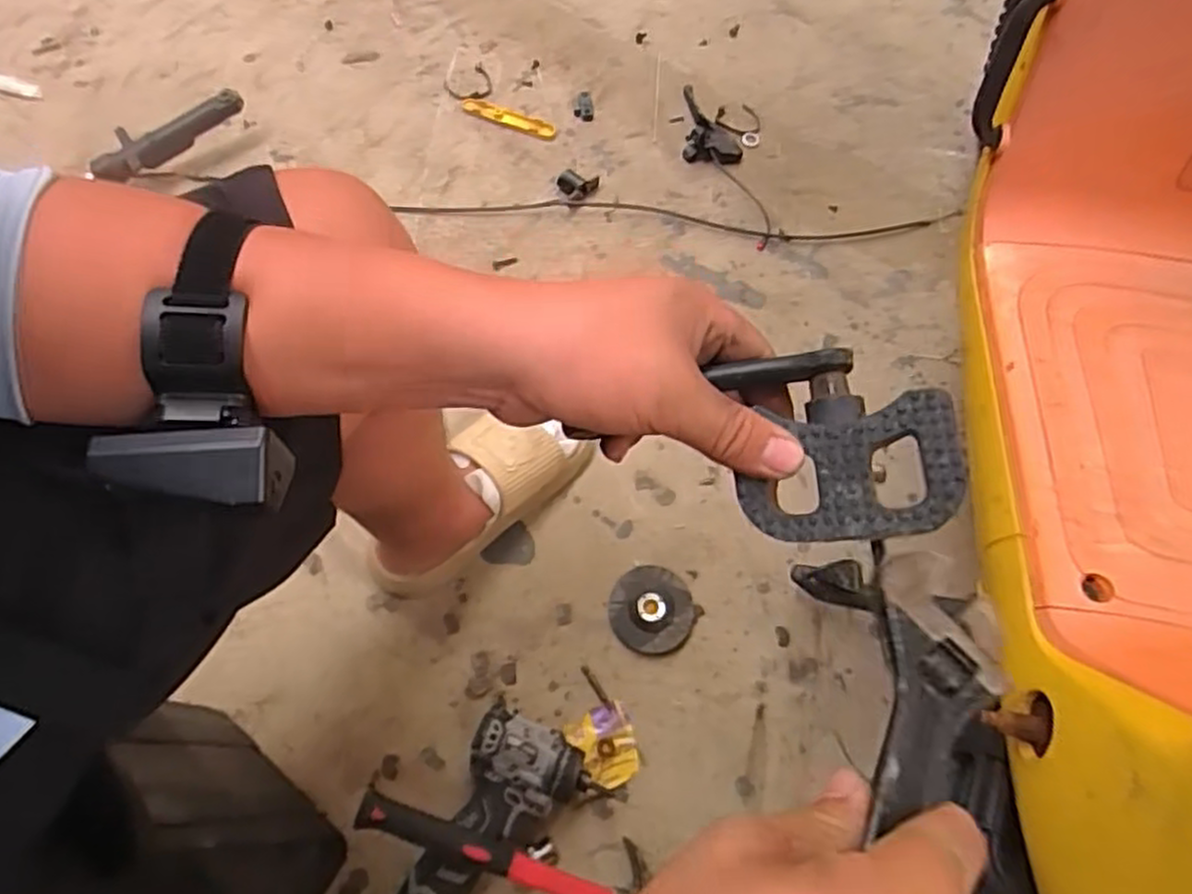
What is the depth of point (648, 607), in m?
0.799
